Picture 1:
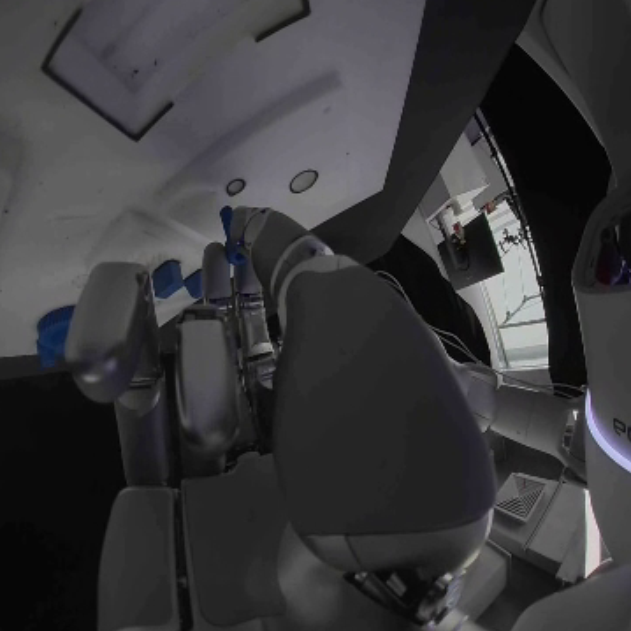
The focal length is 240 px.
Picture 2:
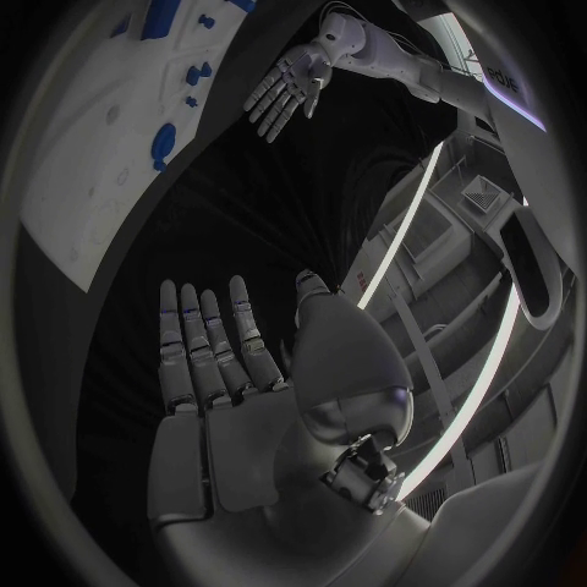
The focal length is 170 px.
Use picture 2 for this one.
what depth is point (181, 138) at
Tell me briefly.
Looking through the camera, point (181, 138) is about 28.6cm away.
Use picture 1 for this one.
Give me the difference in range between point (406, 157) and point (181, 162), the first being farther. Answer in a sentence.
Taking point (181, 162) as the reference, point (406, 157) is farther away by 10.9cm.
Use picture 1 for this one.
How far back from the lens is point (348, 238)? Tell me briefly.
The camera depth at point (348, 238) is 36.4cm.
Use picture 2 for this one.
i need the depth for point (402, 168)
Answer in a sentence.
Relative to the camera, point (402, 168) sits at a depth of 100.9cm.
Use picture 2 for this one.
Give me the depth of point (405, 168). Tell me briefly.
Point (405, 168) sits 102.0cm from the camera.
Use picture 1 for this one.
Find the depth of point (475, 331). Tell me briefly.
From the lens, point (475, 331) is about 145.5cm away.
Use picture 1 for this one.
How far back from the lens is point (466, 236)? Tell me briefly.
The z-distance from the camera to point (466, 236) is 147.1cm.
